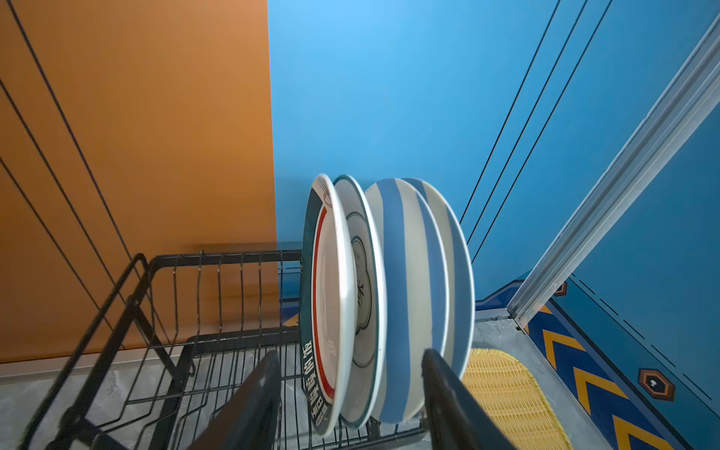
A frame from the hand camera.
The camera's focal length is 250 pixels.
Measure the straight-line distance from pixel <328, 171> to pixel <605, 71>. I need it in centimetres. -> 40.6 centimetres
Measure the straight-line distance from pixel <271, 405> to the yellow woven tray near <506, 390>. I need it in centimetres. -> 56.4 centimetres
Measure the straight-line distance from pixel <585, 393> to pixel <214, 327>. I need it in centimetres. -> 76.0 centimetres
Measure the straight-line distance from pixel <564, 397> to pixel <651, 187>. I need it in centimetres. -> 38.8 centimetres
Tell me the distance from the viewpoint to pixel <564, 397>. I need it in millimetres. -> 488 millimetres
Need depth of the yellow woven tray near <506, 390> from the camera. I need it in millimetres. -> 476 millimetres
